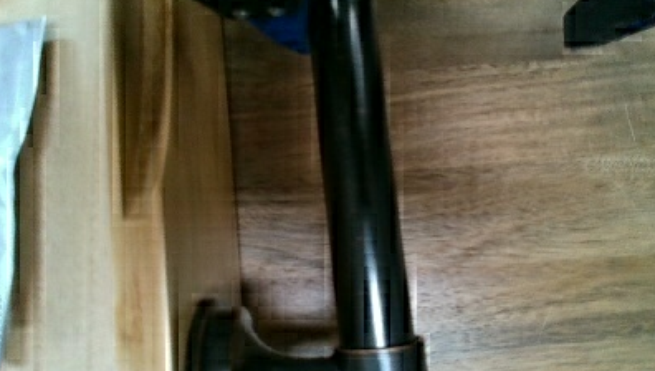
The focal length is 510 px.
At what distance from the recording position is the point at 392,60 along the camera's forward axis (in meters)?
0.224

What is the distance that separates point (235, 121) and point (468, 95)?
102 mm

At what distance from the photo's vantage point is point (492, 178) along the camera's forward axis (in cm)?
21.7

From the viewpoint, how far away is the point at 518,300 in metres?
0.211

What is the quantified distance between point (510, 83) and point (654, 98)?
0.208ft

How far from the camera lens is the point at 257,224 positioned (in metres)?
0.216

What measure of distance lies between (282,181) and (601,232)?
137 mm

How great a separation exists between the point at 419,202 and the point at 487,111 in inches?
1.97

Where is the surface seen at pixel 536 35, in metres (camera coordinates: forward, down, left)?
(0.225, -0.066, -0.093)

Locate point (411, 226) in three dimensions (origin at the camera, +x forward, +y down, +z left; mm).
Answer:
(215, 17, -35)

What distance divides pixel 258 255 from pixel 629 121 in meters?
0.170

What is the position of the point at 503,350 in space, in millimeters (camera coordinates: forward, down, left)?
(209, 67, -72)

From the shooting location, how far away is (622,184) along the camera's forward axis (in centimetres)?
21.7

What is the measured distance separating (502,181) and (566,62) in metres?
0.061

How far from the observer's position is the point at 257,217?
217 millimetres

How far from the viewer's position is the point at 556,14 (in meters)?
0.226

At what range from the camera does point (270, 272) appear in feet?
0.700

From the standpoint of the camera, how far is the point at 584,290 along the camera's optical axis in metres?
0.211
